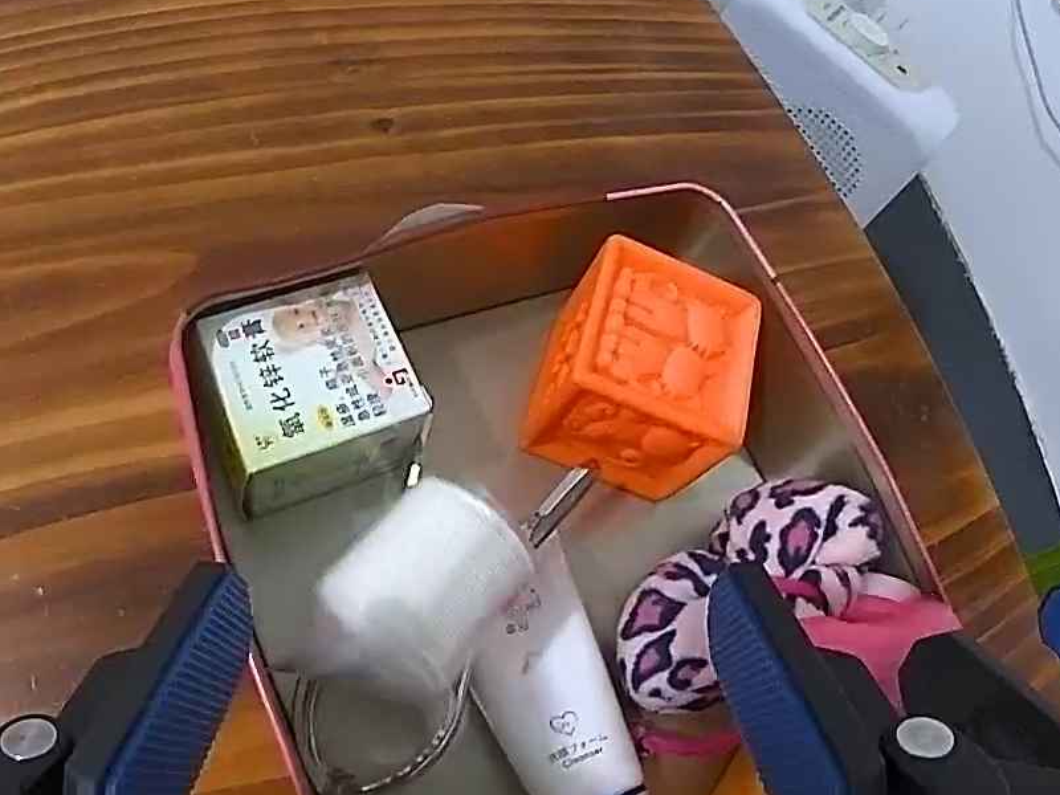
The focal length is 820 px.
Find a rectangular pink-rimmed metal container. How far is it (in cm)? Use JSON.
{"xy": [800, 350], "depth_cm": 23.8}
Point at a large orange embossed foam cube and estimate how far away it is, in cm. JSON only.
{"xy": [645, 371], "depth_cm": 22.1}
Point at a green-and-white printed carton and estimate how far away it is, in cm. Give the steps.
Pixel: (318, 391)
Endpoints: (222, 422), (414, 367)
Apparent size = √((414 - 222)² + (422 - 367)²) = 200 px
True size ≈ 5.1 cm
Distance from the camera = focal length × true size / apparent size = 820 × 5.1 / 200 = 20.9 cm
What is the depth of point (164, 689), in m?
0.086
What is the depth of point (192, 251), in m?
0.266
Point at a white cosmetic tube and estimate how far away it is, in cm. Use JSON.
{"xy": [573, 702], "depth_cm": 20.3}
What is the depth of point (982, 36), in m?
1.029
